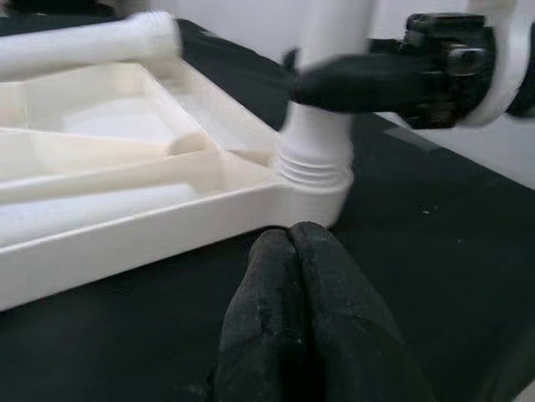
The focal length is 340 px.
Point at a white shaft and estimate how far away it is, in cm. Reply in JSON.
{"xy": [147, 35], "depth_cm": 39.0}
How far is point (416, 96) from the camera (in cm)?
18.1
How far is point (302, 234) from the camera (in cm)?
8.7
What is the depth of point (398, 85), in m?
0.176
